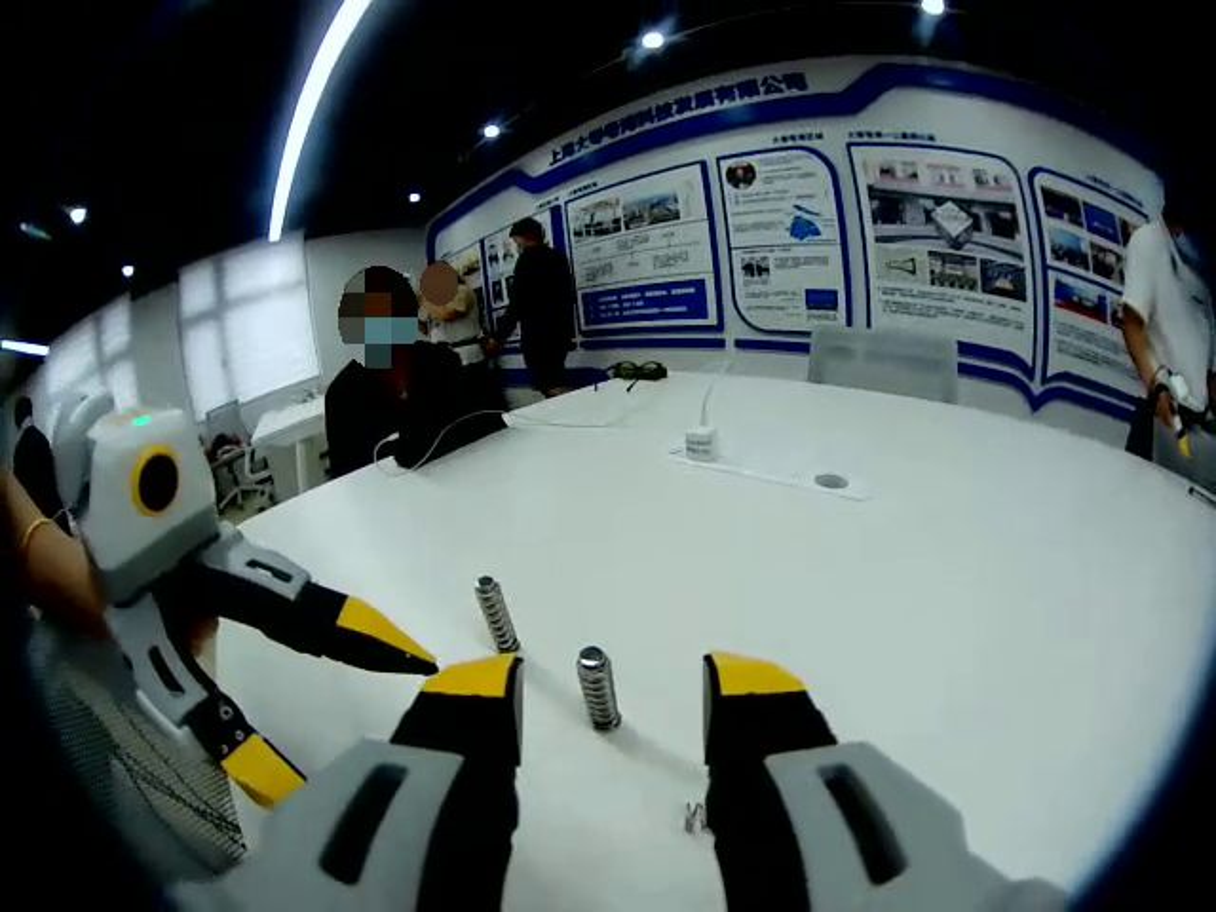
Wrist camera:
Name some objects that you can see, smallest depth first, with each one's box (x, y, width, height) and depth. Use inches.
- metal spring: [576, 646, 45, 86]; 6.2 in
- metal spring: [475, 576, 46, 78]; 8.6 in
- white power adapter: [684, 426, 34, 36]; 19.3 in
- white chair: [808, 327, 150, 76]; 31.7 in
- black glasses: [606, 361, 61, 30]; 41.8 in
- white desk: [251, 397, 74, 97]; 57.2 in

